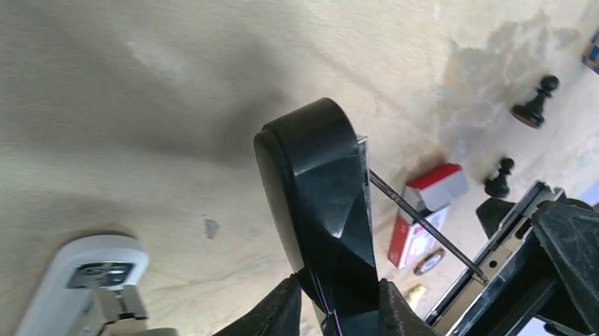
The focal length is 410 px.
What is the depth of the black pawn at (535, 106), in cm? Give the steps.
True size ≈ 3.2 cm
Opposite edges: (522, 121), (557, 85)
Apparent size = sqrt((557 - 522)^2 + (121 - 85)^2) = 50 px
Distance = focal length * true size / apparent size = 410 * 3.2 / 50 = 26.2 cm
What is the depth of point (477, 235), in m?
0.465
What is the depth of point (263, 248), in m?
0.215
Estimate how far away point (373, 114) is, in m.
0.185
